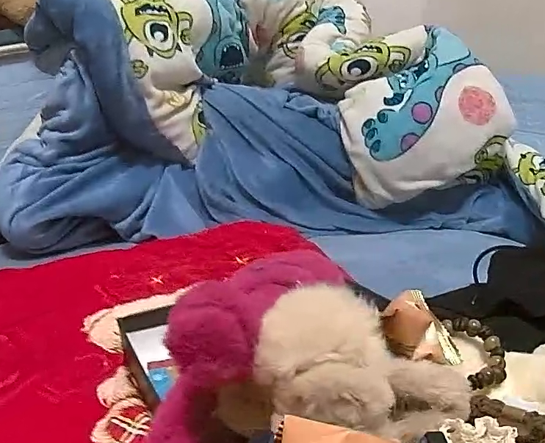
Operator: Checking: how far is the blue cartoon duvet located at column 234, row 101 from my camera right now?
Robot: approx. 0.894 meters
Operator: Can you measure the spot at column 468, row 170 to the spot at column 39, row 267?
Robot: approx. 0.755 meters
Operator: Camera-to-spot at column 327, row 239 range?
Robot: approx. 0.734 meters
Operator: The spot at column 522, row 171 is how far from the camera?
Robot: approx. 0.834 meters
Operator: Give the depth of the spot at column 468, row 170 relative to the camera.
Robot: approx. 0.806 meters
Operator: Camera distance of the spot at column 471, row 142?
Robot: approx. 0.778 meters
Operator: How far does the camera sit from the spot at column 225, row 316?
Robot: approx. 0.165 meters
Operator: What depth does the camera see the spot at column 39, row 267 at?
Robot: approx. 0.585 meters
